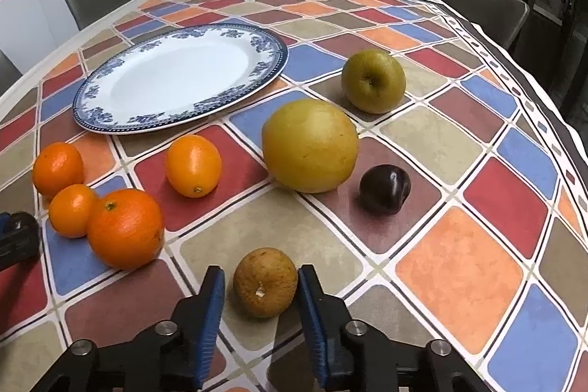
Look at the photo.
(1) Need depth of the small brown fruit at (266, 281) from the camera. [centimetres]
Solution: It's about 10.8 cm away.
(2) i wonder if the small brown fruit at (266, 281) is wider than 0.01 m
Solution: yep
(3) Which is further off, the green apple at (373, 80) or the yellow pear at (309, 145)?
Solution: Farther: the green apple
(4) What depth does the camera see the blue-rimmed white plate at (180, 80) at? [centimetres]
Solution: The blue-rimmed white plate at (180, 80) sits about 25.0 cm away.
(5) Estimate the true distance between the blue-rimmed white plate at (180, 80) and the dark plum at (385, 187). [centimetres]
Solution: The distance is about 20.8 cm.
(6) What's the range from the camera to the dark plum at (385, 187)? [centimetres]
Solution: It's about 13.3 cm away.
